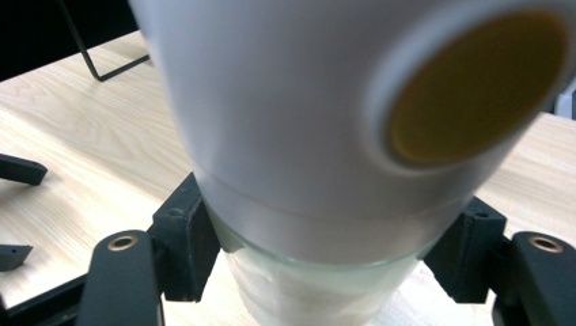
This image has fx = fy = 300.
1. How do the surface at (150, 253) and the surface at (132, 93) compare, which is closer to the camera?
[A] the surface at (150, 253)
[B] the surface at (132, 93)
A
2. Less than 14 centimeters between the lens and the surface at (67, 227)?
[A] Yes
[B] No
B
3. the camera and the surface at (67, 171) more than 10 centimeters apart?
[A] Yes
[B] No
A
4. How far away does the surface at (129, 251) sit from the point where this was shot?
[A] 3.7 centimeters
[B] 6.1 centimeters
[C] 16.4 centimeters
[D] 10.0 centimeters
B
